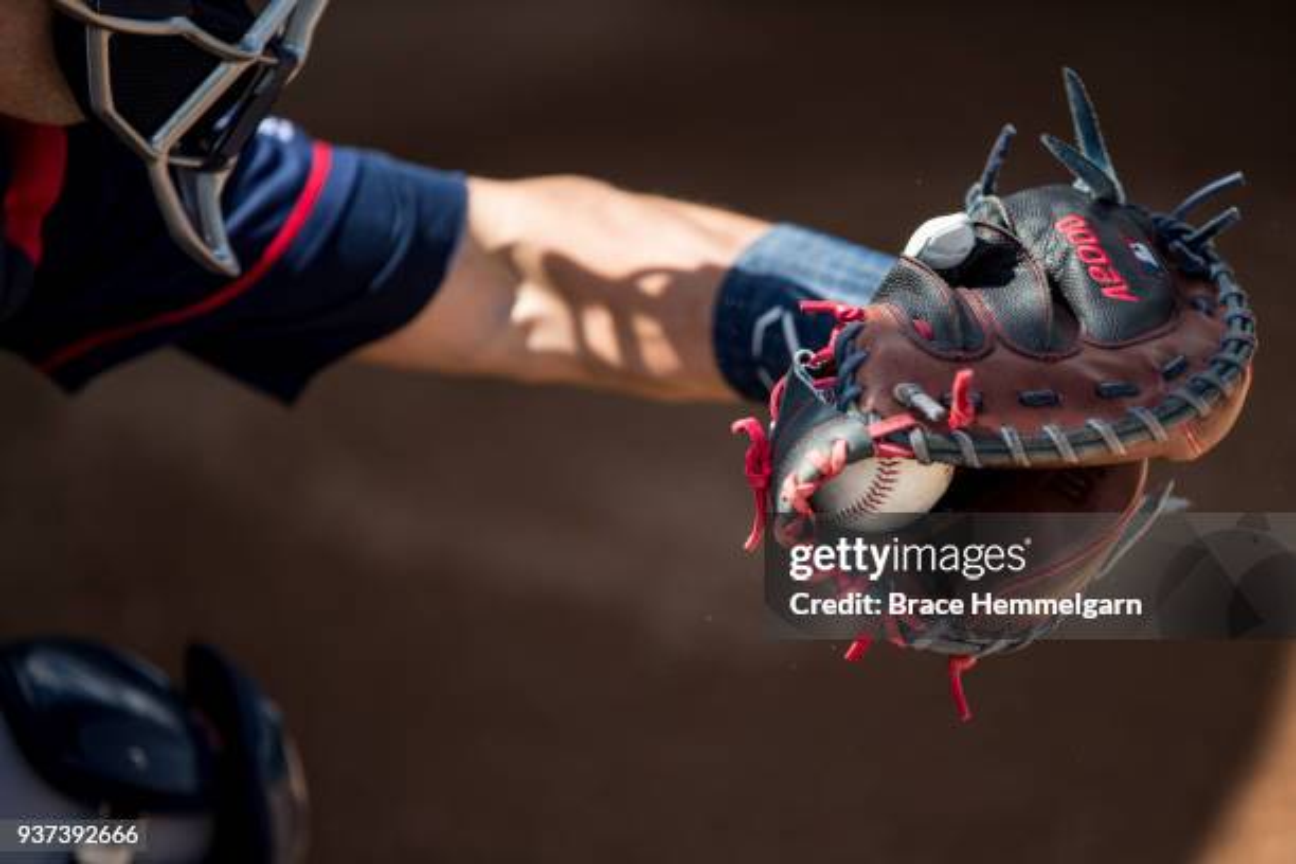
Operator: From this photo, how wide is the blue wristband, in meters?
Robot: 0.07 m.
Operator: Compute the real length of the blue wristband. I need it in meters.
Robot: 0.10 m.
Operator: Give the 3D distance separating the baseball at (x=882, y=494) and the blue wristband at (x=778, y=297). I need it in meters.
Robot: 0.32 m.
